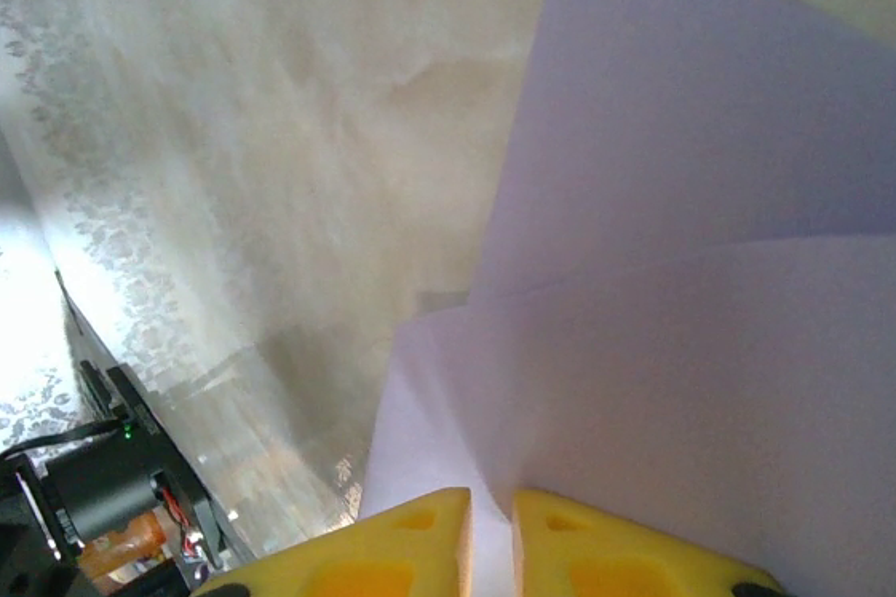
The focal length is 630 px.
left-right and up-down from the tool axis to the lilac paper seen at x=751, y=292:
2.2 cm to the right; 4.8 cm up
